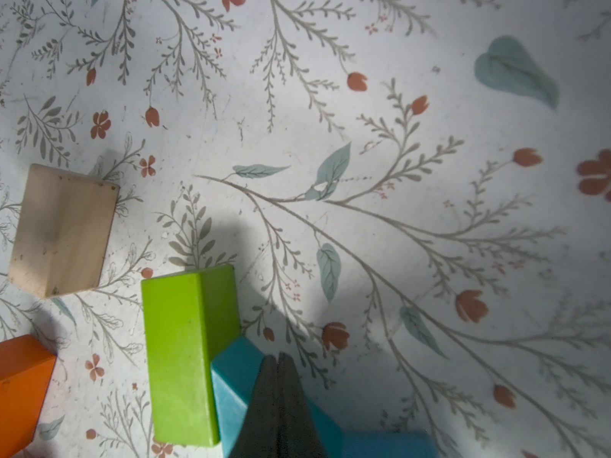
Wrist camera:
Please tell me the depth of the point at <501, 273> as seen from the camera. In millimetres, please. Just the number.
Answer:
105
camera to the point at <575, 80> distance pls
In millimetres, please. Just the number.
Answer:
102
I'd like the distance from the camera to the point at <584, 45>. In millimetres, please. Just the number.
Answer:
102
